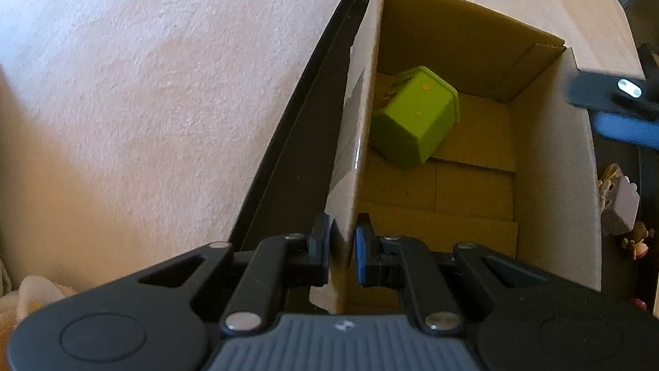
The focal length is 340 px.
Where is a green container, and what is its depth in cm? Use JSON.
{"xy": [418, 111], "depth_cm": 20.3}
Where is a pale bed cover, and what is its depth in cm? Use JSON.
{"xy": [156, 10], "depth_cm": 27.1}
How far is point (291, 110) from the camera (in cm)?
23.3
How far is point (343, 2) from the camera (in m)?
0.274
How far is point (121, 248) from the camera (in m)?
0.188
